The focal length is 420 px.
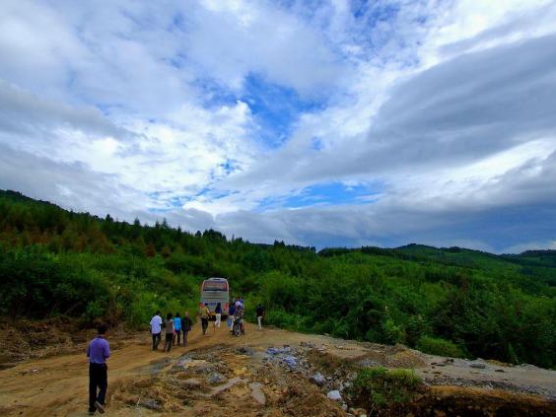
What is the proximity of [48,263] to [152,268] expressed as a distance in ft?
58.5

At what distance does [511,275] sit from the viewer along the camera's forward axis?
67833 mm

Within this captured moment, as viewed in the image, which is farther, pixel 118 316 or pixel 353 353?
pixel 118 316

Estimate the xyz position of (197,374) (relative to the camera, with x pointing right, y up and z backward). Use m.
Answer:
(-2.38, -4.94, -12.71)

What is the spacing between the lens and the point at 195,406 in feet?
33.1

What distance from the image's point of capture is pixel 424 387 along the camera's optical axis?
10499 mm

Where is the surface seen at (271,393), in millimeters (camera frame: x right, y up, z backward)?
(-163, -4950, -11322)

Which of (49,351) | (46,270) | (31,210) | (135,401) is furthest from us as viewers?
(31,210)

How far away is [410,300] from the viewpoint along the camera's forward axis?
968 inches

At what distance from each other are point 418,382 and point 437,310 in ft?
35.6

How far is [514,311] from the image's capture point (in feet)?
57.1

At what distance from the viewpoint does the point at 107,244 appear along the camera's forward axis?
4625 centimetres

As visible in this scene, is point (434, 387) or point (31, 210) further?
point (31, 210)

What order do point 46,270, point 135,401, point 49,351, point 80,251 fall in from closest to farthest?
point 135,401 → point 49,351 → point 46,270 → point 80,251

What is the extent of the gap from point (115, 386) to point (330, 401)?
548 centimetres

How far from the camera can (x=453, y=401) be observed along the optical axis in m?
9.97

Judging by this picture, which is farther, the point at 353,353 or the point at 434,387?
the point at 353,353

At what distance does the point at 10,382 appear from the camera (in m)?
11.8

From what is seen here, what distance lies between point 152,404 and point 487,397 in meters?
7.82

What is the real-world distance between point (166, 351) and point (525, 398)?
13.0 metres

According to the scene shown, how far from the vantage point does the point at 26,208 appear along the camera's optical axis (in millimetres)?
48685

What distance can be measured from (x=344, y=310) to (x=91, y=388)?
18.0 metres

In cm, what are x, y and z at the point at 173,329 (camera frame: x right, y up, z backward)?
(-426, -494, -1740)
